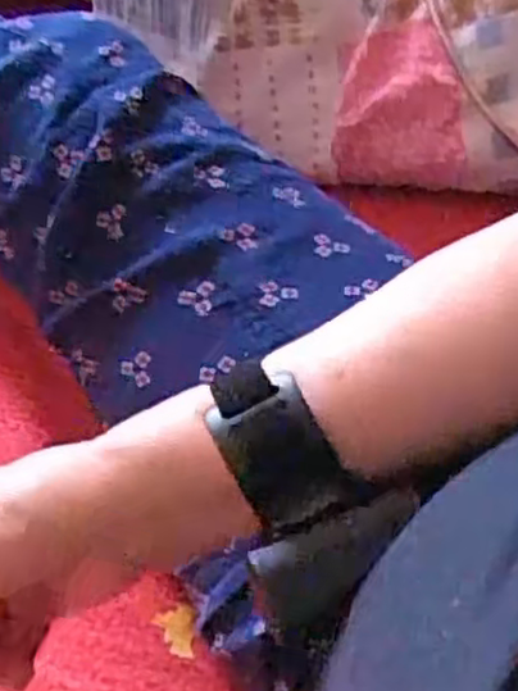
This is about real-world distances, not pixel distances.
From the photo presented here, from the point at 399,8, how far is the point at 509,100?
0.270 ft

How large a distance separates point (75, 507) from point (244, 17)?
330 millimetres

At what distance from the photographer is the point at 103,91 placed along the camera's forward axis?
0.448 meters

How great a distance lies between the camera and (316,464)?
12.83 inches

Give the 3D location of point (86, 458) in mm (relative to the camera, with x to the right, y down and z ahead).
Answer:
(-61, 40, 327)

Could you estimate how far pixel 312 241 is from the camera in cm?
43.6

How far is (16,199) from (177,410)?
0.589 feet

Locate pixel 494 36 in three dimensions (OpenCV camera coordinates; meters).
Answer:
(0.132, -0.173, 0.504)

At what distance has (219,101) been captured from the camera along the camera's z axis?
56.7cm

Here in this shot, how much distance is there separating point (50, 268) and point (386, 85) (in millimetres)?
221

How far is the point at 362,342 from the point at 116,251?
0.155 m

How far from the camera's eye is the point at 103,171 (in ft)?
1.429

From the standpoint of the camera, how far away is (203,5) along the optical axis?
53.7 centimetres

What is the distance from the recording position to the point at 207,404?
0.333 m

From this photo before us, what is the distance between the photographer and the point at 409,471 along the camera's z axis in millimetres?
324

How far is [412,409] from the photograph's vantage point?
0.323m

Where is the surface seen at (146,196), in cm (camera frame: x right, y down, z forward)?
(-5.2, -7.0, 43.4)
